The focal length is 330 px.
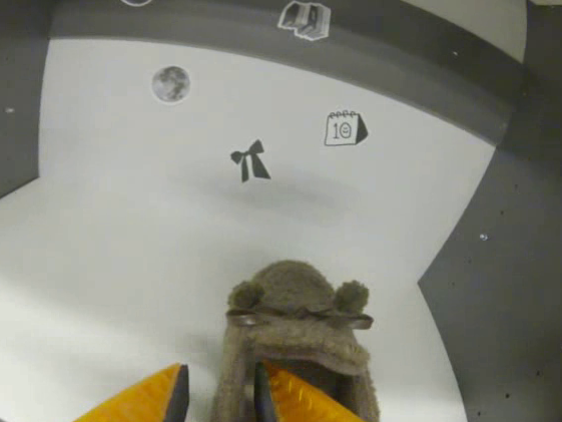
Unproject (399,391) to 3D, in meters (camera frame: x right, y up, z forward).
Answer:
(0.102, -0.155, 0.204)

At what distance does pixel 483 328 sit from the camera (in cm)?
22.0

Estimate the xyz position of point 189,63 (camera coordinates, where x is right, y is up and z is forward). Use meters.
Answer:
(-0.079, 0.161, 0.267)

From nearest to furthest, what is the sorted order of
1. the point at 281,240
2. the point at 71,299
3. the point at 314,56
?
the point at 71,299 → the point at 314,56 → the point at 281,240

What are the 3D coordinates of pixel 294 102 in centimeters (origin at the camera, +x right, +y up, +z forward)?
(1.5, 11.3, 28.3)

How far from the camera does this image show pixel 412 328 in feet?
0.954

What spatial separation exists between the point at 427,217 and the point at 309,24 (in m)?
0.246

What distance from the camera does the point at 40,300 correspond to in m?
0.175

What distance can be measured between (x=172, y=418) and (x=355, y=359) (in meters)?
0.083

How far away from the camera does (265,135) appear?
29.8cm

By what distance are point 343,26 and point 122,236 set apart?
31.0 centimetres

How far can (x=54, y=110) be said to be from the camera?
0.281 m

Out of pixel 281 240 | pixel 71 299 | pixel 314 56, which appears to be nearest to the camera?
pixel 71 299

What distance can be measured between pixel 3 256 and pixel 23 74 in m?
0.214

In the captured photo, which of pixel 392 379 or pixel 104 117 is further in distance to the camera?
pixel 104 117

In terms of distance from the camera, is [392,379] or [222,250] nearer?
[392,379]

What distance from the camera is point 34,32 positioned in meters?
0.206

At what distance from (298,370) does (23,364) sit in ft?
0.530

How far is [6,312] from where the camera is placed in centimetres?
15.0

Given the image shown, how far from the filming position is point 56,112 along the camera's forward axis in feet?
0.925

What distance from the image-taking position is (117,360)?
159mm

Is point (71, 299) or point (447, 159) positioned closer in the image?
point (71, 299)

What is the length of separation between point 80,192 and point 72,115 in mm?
106
